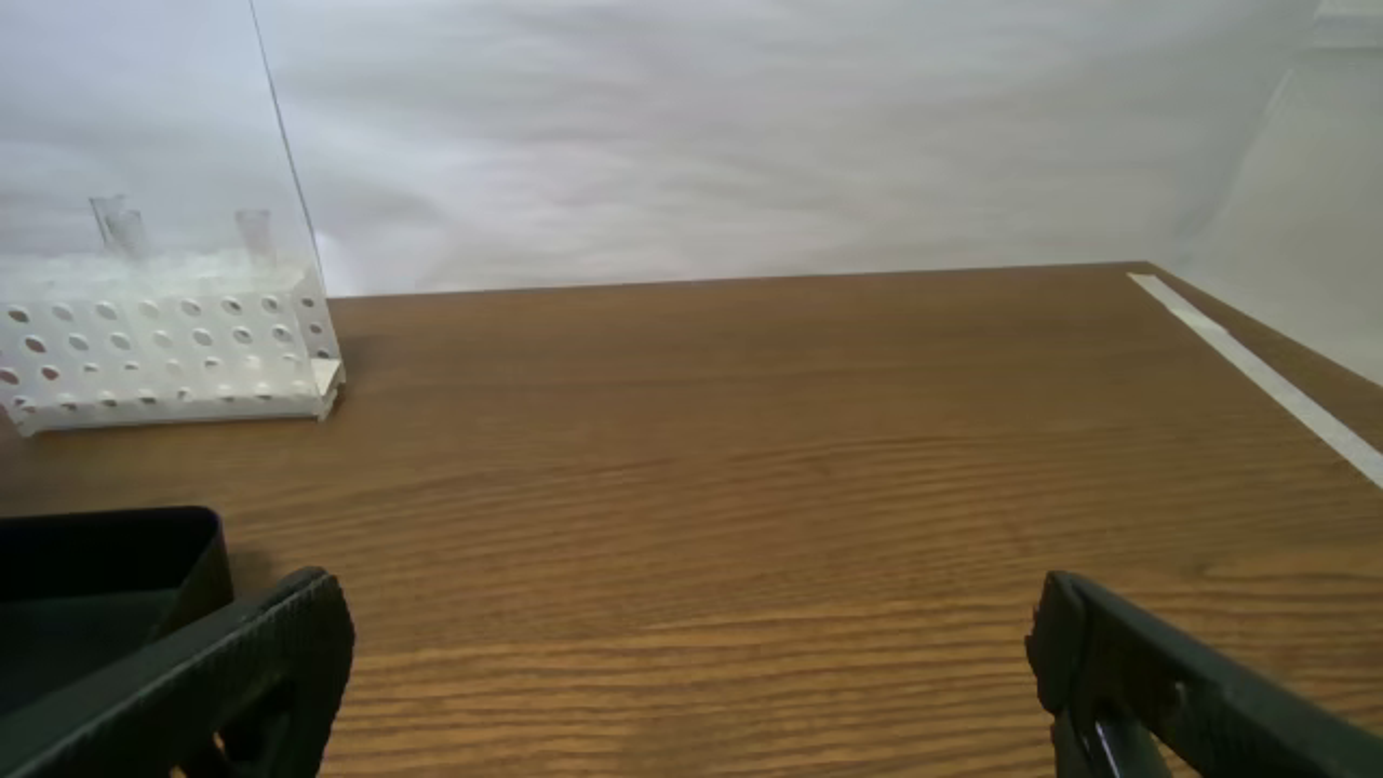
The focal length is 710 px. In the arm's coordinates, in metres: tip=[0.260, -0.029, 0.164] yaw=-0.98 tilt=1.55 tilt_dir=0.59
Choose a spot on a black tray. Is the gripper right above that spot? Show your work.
Black tray: pixel (117, 573)
Spot straight below the gripper: below the picture
Error right in the picture ≈ -0.259 m
Error up in the picture ≈ 0.159 m
Picture right, in the arm's axes = (cos(yaw), sin(yaw)) = (cos(-0.98), sin(-0.98)) = (0.557, -0.830)
Picture up, in the arm's axes = (-sin(yaw), cos(yaw)) = (0.830, 0.557)
Move = error right * picture right + error up * picture up = -0.259 * (0.557, -0.830) + 0.159 * (0.830, 0.557) = (-0.012, 0.304) m
New position = tip + move = (0.260, -0.029) + (-0.012, 0.304) = (0.248, 0.275) m
Length of the move = sqrt((-0.012)^2 + 0.304^2) = 0.304 m
Lined up (within 0.02 m)? 0.304 >= 0.02, so no
